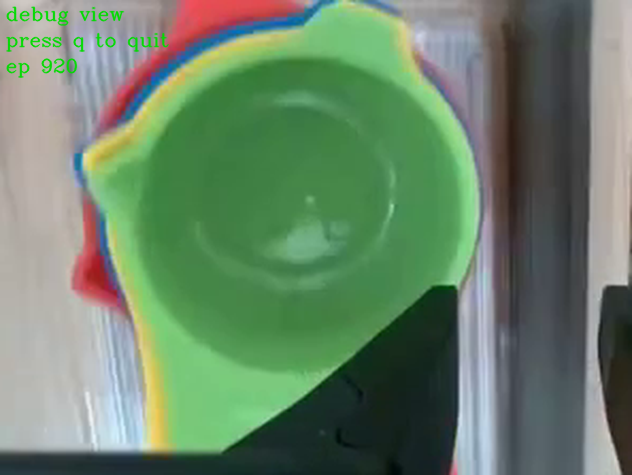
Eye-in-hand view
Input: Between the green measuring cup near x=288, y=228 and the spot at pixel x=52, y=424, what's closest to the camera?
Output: green measuring cup near x=288, y=228
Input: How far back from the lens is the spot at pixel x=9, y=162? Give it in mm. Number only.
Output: 201
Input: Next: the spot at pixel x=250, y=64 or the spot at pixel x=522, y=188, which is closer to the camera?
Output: spot at pixel x=250, y=64
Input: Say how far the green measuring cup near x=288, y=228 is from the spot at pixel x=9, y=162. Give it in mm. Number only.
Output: 87
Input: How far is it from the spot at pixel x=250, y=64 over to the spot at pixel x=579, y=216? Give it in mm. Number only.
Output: 125
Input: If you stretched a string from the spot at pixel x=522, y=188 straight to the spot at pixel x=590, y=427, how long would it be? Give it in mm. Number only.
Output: 80
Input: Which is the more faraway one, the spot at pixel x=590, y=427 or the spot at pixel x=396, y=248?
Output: spot at pixel x=590, y=427
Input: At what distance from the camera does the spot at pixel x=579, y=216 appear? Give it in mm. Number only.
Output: 212
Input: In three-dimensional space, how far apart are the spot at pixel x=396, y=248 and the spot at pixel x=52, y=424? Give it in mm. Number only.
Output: 121
